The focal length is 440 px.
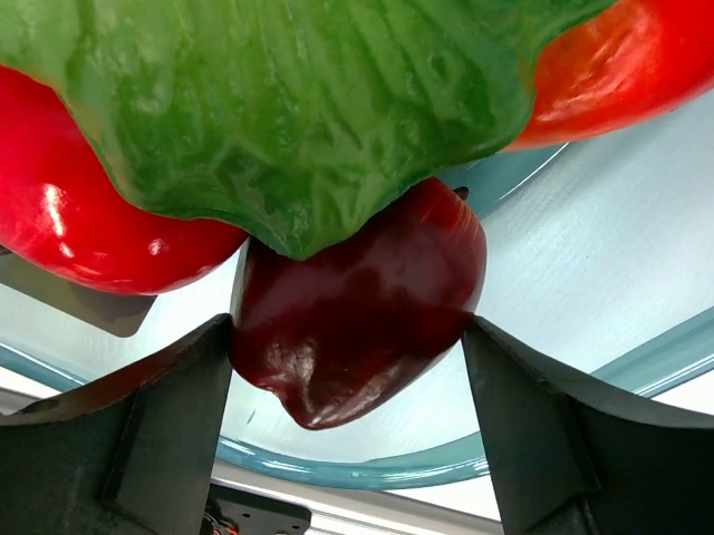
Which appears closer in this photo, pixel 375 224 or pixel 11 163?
pixel 11 163

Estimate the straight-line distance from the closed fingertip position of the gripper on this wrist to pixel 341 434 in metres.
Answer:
0.150

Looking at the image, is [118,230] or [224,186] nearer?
[224,186]

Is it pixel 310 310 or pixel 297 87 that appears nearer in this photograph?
pixel 297 87

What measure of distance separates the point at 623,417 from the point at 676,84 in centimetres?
8.0

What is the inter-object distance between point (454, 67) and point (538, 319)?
0.170 m

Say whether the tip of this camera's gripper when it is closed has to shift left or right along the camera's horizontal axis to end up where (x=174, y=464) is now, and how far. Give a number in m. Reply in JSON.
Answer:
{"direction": "left", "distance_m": 0.040}

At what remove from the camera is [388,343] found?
0.120 meters

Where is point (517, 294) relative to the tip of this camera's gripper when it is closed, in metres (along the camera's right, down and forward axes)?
(0.076, -0.008, 0.053)

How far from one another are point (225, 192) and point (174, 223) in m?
0.032

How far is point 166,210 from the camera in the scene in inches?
3.01

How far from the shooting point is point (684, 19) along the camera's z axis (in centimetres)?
9.0

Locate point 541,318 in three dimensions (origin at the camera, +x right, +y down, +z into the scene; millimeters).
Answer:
(89, 23, 210)

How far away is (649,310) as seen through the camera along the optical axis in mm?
204

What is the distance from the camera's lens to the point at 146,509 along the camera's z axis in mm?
85

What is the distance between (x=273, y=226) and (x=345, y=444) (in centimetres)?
23.3

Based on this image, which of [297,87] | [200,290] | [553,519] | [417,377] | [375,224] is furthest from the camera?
[200,290]

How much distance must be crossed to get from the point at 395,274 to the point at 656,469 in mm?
71

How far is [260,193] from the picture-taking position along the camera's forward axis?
74 millimetres

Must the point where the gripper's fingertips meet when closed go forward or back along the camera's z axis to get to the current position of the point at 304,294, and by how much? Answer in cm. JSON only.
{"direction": "back", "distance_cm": 3.4}

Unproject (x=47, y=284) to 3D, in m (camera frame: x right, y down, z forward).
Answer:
(-0.090, 0.004, 0.124)

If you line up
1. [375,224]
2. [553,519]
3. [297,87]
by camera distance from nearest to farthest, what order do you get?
1. [297,87]
2. [553,519]
3. [375,224]

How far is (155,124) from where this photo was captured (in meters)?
0.063

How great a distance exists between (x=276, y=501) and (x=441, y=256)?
0.296 metres

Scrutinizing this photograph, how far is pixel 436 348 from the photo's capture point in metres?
0.129

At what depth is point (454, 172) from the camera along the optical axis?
16.6 centimetres

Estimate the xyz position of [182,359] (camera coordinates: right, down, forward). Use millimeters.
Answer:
(-42, 21, 102)
